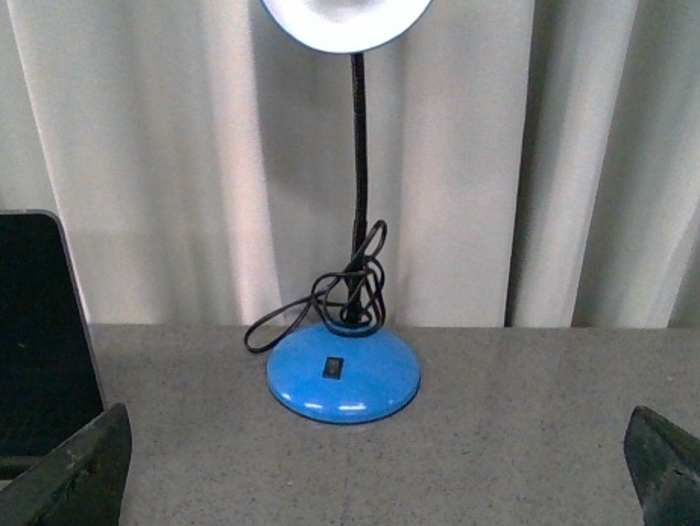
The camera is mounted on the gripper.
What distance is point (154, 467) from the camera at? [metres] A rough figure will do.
about 0.44 m
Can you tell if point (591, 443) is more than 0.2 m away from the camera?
yes
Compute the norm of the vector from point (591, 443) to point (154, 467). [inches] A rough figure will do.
about 13 in
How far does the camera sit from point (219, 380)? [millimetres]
about 538 mm
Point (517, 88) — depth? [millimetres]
about 514 mm
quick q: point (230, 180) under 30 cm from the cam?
no
